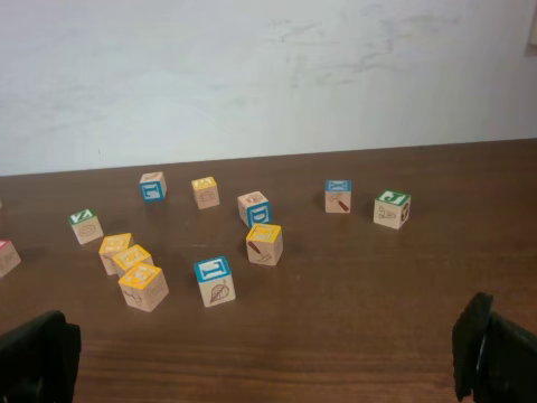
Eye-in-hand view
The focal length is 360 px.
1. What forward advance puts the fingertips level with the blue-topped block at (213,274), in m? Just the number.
0.201
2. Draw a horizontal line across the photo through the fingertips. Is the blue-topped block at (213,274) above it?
yes
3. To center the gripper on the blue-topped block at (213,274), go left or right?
left
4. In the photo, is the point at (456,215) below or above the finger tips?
above
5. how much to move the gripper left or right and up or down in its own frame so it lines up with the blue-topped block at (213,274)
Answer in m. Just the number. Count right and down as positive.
[-0.033, 0.128]
